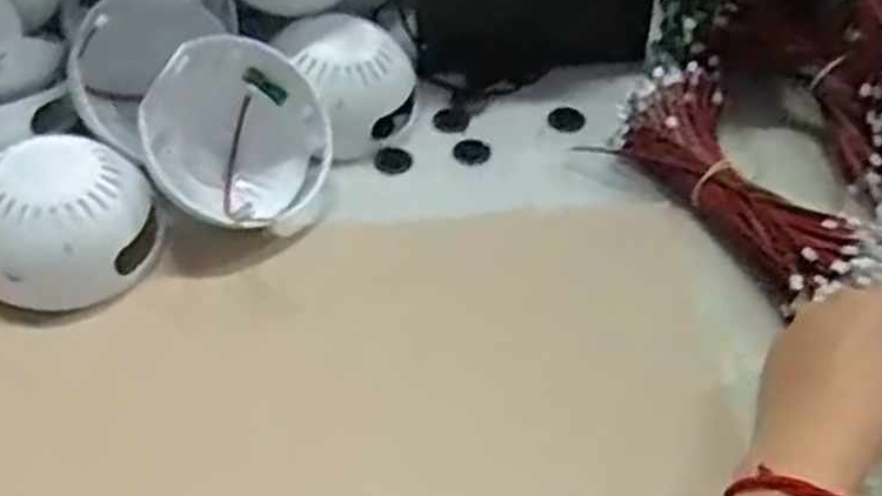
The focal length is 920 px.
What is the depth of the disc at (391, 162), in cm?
64.1
